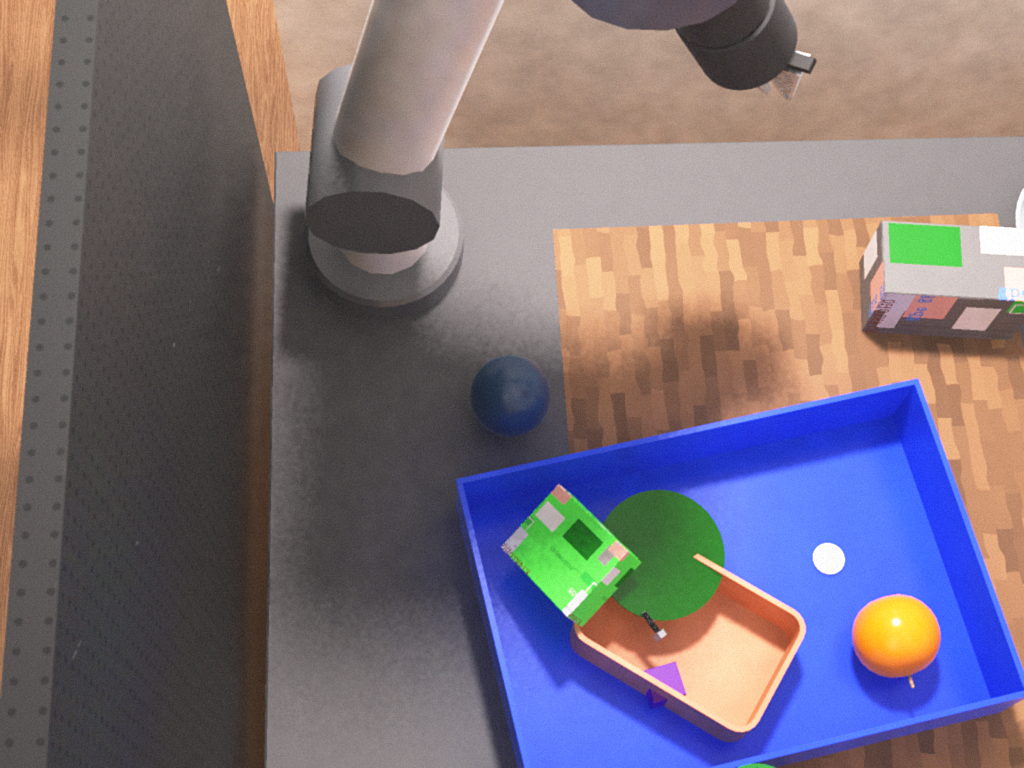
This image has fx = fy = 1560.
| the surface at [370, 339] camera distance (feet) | 4.4 |
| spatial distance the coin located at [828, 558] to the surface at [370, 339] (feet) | 1.4 |
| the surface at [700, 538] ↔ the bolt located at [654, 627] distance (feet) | 0.3 |
